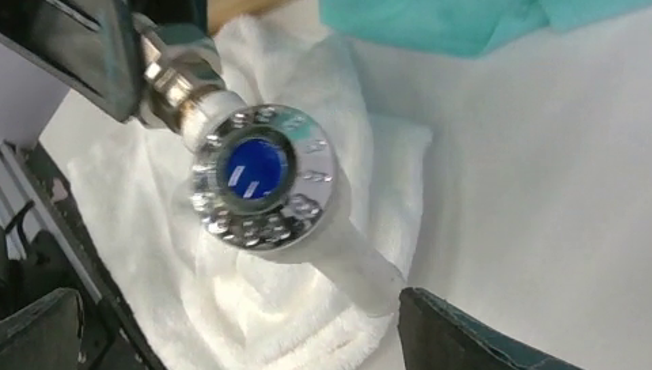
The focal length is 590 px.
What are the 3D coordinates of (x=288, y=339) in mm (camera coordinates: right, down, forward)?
(-24, 96, 360)

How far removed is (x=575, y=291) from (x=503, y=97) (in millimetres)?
139

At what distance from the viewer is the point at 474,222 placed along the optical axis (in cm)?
39.3

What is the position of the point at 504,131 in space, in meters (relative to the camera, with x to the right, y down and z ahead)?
(0.115, -0.034, 0.409)

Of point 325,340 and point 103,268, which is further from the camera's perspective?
point 103,268

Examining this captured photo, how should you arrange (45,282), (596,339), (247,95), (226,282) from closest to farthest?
(596,339)
(226,282)
(247,95)
(45,282)

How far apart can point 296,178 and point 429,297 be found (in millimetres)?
41

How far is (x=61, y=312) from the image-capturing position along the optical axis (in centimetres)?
12.4

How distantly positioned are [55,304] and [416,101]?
14.30 inches

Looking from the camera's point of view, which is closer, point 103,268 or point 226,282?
point 226,282

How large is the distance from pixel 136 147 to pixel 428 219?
322mm

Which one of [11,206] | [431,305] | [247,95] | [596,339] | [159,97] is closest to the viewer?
[431,305]

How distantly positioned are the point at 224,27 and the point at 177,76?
0.368 metres

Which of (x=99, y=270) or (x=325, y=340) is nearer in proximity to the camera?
(x=325, y=340)

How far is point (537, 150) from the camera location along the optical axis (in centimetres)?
39.3

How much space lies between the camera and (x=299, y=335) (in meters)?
0.356

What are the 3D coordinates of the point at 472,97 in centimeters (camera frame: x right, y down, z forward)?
(9.9, -6.0, 43.0)

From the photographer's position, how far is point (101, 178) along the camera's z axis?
0.570 m

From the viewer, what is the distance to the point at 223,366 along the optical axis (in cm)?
41.2

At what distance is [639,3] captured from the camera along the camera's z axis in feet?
1.293

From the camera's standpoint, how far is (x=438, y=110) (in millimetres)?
439

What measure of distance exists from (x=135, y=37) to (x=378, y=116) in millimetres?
251

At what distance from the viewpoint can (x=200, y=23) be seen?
10.00 inches
